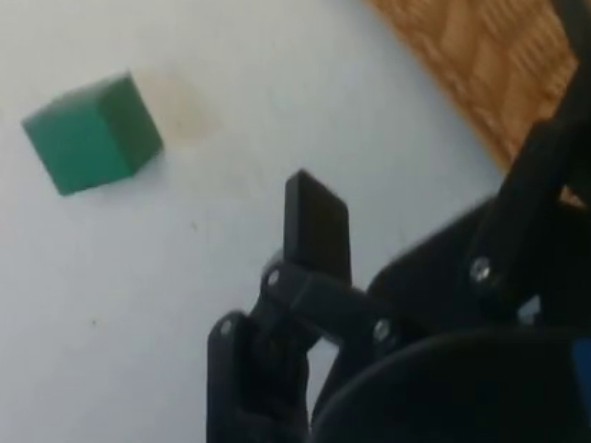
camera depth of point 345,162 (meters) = 0.511
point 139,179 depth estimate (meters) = 0.548
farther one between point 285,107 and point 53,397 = point 53,397
